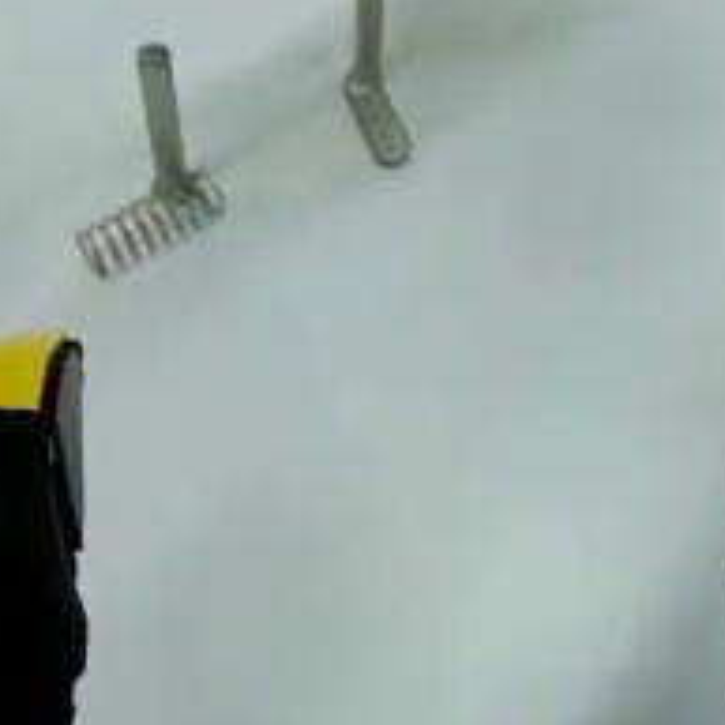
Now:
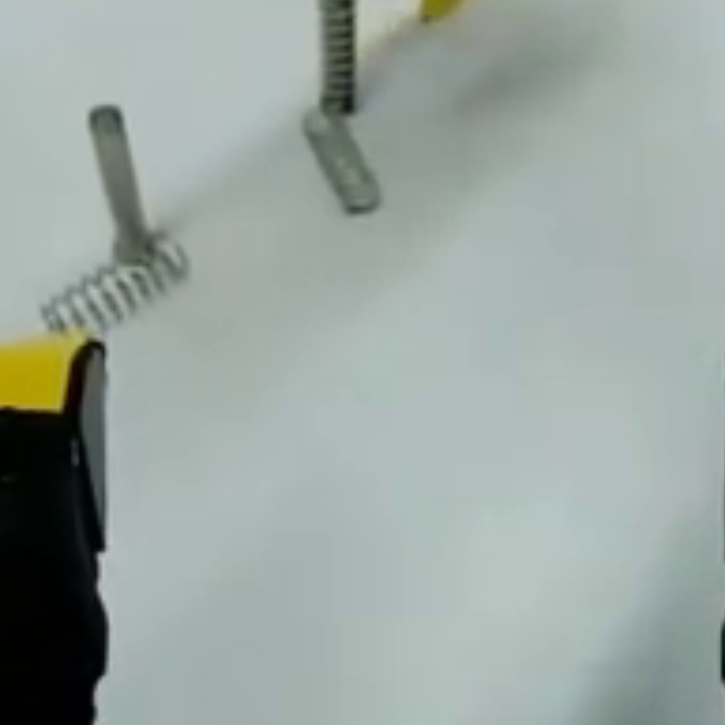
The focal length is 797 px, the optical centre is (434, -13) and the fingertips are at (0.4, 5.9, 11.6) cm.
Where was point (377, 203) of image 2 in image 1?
[407, 158]
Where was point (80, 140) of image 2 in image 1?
[125, 80]
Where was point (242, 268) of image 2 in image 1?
[273, 216]
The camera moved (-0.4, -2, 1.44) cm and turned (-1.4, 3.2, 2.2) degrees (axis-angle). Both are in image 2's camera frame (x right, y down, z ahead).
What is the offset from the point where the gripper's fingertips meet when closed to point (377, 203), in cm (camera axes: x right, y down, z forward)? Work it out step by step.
Same point in image 1: (407, 158)
Lens distortion: small
Corrected for the turn = (407, 158) rotated by (1.4, -3.2, -2.2) degrees = (369, 140)
Shift in y = 140 − 203 = -63 px
Pixels from centre = 140 − (-13) = 153 px
Depth = (focal length × move down − pixels from centre × move ahead) / shift = (797 × (-2) − 153 × 1.44) / (-63) = (-1594 − 220.32) / (-63) = -1814.32 / (-63) = 28.8 cm
Right of the camera ≈ -2.1 cm
Down from the camera ≈ 8.0 cm
Offset = (right, down, depth) − fingertips = (-2.1, 8.0, 28.8) − (0.4, 5.9, 11.6) = (-2.5, 2.1, 17.2) cm
Would the fingertips close on that exact spot? no
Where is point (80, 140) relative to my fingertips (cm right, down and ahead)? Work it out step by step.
Same point in image 1: (125, 80)
Lens distortion: too large to triangulate
Estimated depth ≈ 30.4 cm
Right of the camera ≈ -14.7 cm
Down from the camera ≈ 6.4 cm
Offset = (right, down, depth) − fingertips = (-14.7, 6.4, 30.4) − (0.4, 5.9, 11.6) = (-15.1, 0.5, 18.8) cm
Would the fingertips close on that exact spot? no
